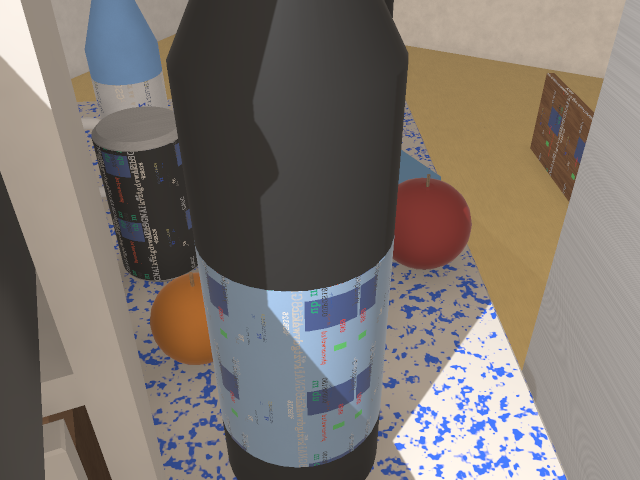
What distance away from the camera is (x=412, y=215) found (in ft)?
1.470

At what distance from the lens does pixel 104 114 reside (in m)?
0.528

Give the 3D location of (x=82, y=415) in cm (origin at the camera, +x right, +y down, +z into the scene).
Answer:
(-9.2, 6.8, 23.6)

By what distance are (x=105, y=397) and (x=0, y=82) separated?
0.317ft

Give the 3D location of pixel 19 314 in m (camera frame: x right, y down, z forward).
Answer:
(-0.080, 0.020, 0.162)

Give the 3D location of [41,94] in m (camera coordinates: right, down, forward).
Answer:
(-0.058, -0.030, 0.126)

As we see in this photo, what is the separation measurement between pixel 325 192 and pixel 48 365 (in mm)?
102

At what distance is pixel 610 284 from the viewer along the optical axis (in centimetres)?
80.2

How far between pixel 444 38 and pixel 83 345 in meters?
3.506

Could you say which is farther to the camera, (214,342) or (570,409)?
(570,409)

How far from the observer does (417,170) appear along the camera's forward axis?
0.607 meters

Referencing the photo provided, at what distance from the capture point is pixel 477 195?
86.78 inches

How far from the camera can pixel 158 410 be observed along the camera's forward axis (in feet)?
1.243

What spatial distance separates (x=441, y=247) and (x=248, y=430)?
0.713ft

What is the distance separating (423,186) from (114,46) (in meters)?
0.271

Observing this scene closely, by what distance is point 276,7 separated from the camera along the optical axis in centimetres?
18.4

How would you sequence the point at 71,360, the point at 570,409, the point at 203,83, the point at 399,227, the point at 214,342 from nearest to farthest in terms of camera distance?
1. the point at 71,360
2. the point at 203,83
3. the point at 214,342
4. the point at 399,227
5. the point at 570,409

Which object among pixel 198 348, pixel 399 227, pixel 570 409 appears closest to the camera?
pixel 198 348

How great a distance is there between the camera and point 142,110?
1.468 feet

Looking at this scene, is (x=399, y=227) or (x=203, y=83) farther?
(x=399, y=227)

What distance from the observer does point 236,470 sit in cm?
33.4

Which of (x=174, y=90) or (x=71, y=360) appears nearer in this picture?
(x=71, y=360)

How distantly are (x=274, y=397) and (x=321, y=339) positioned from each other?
0.041 metres
